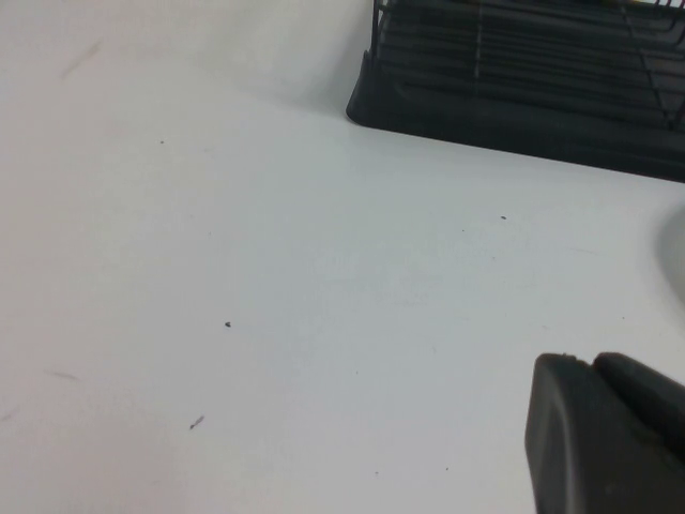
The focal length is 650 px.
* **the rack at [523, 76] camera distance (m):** 0.462
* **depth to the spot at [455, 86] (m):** 0.449
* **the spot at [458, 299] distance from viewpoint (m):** 0.325
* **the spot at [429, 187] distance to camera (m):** 0.391
